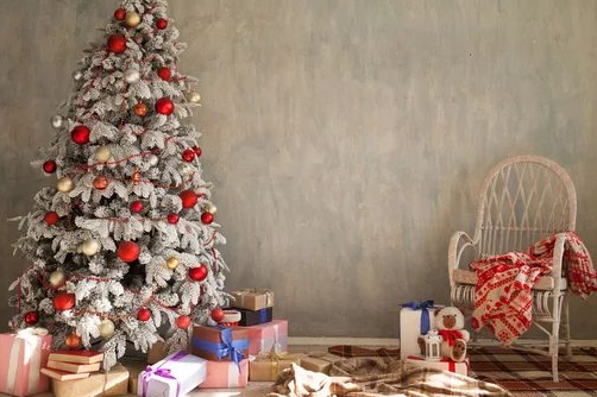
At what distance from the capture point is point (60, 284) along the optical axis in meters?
2.93

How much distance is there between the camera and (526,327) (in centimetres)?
303

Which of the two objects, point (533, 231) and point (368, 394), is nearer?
point (368, 394)

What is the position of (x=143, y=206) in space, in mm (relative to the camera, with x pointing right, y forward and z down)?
(-710, 3071, 35)

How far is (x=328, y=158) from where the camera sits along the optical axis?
3.92 metres

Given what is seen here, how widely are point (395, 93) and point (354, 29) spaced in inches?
17.6

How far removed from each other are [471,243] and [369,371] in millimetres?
935

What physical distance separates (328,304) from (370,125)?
1.08 meters

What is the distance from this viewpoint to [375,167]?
3922 mm

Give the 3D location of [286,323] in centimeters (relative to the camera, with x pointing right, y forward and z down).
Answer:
(-7, 352, 66)

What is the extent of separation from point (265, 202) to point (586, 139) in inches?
75.7

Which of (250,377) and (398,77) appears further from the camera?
(398,77)

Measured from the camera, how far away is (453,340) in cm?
306

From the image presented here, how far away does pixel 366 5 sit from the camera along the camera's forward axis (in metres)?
3.91

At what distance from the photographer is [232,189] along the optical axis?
3.94 m

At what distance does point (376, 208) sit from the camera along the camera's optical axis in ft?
12.9

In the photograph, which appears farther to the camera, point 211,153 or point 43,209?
point 211,153

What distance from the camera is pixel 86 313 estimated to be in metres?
2.90

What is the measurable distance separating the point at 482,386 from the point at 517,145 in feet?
5.43

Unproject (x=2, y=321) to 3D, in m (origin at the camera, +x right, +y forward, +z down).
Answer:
(-1.70, 3.89, 0.71)

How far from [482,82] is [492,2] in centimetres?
47
